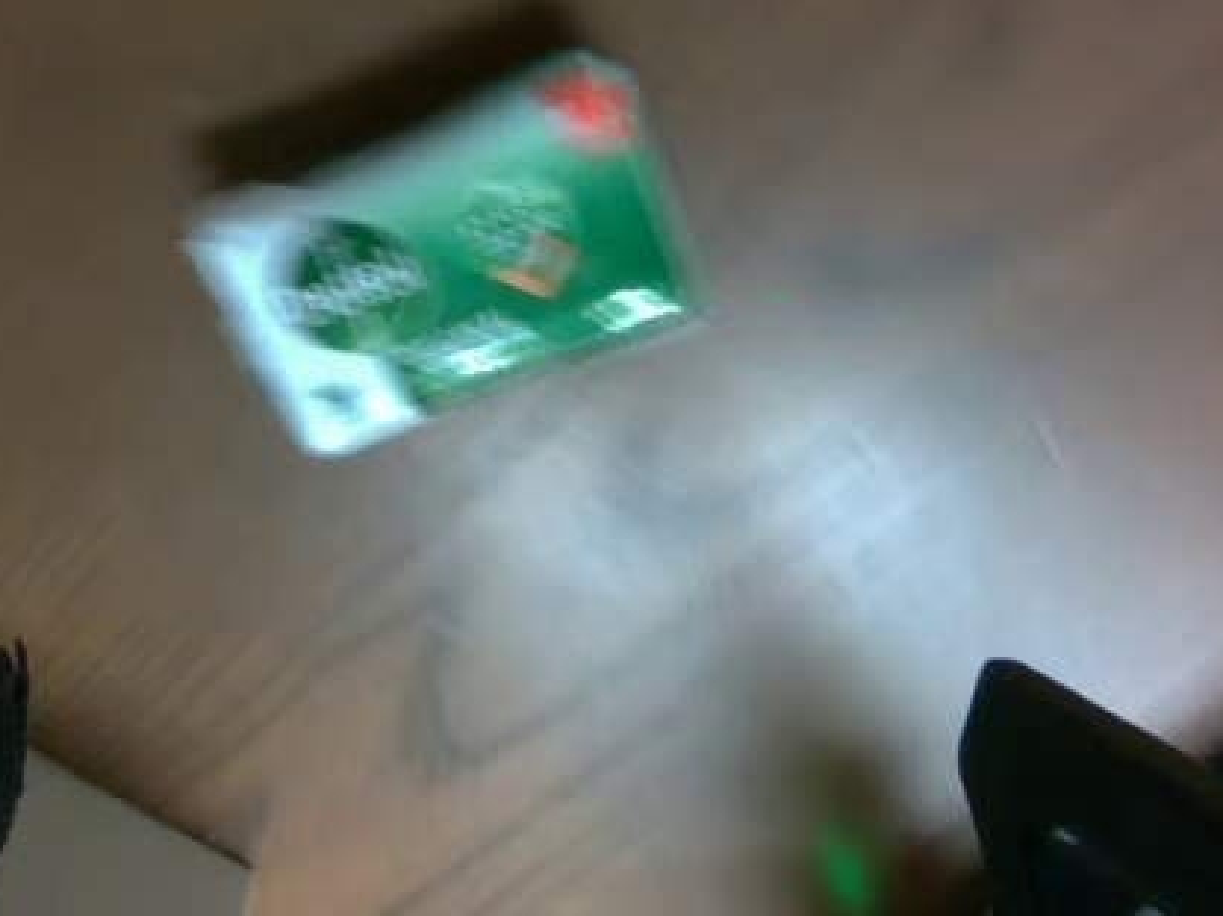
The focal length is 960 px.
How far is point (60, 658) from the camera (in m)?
0.256
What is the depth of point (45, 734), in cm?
26.7
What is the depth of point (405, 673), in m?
0.260
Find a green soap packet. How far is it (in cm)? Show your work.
Pixel: (461, 263)
Opposite edges: (401, 142), (494, 384)
Size in pixels = sqrt((494 - 401)^2 + (384 - 142)^2) = 259 px
Physical size ≈ 5.0 cm
Depth = focal length * physical size / size in pixels = 960 * 5.0 / 259 = 18.5 cm
